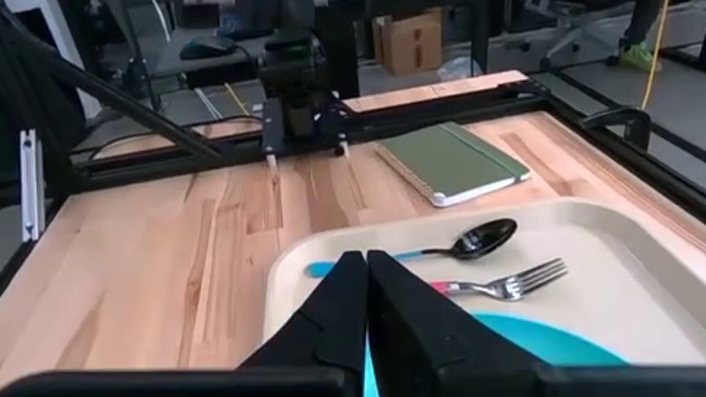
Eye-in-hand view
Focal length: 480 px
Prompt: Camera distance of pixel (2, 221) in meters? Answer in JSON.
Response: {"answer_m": 0.642}

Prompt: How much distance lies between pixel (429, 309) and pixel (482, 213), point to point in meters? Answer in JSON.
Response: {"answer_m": 0.431}

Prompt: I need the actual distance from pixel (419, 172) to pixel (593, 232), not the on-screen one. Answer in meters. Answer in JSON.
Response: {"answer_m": 0.204}

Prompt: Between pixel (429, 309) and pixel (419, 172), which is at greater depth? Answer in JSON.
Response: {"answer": "pixel (419, 172)"}

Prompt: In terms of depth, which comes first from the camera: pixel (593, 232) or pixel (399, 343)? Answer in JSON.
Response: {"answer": "pixel (399, 343)"}

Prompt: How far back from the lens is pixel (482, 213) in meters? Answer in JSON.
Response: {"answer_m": 0.491}

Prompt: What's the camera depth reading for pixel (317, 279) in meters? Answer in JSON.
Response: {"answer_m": 0.467}

